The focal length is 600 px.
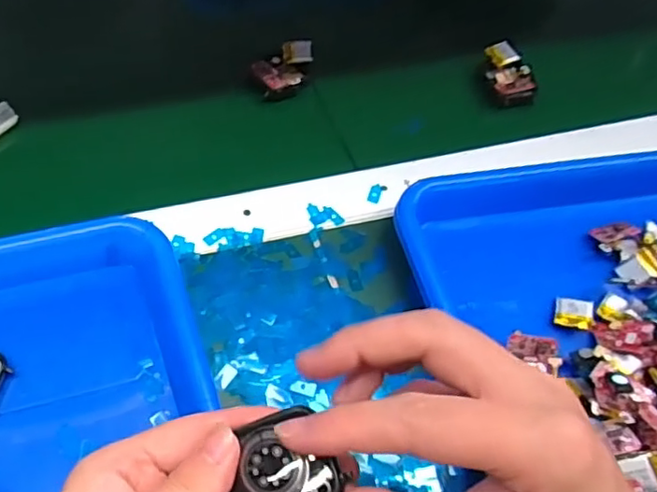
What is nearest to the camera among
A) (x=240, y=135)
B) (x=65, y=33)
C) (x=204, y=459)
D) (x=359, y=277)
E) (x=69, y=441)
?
(x=204, y=459)

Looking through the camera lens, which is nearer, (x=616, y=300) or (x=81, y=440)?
(x=81, y=440)

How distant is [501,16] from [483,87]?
0.835 metres

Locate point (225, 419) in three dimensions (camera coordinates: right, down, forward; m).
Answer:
(-0.040, 0.066, 0.219)

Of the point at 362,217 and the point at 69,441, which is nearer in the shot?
the point at 69,441

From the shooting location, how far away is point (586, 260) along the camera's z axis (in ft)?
1.373

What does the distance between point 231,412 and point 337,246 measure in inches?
7.52

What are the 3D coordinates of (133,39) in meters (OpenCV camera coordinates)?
(-0.366, -0.377, 1.095)

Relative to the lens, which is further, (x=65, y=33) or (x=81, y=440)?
(x=65, y=33)

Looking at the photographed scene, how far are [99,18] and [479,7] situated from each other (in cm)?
71.5

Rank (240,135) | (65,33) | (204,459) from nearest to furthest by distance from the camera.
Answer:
(204,459) < (240,135) < (65,33)

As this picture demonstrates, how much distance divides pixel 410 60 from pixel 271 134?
36.54 inches

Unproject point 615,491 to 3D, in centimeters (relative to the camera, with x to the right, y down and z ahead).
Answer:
(8.6, 7.6, 19.7)

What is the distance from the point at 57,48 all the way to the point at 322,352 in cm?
111.3

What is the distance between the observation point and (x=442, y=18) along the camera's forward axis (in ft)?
4.199

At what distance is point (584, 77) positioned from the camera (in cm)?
134.4

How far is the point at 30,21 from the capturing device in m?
1.088

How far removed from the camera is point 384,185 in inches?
17.11

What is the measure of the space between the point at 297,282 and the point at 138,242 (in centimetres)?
10.1

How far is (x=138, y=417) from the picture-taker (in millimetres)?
306

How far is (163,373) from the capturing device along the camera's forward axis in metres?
0.318

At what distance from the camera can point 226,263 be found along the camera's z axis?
0.373 meters

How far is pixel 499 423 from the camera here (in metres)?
0.192
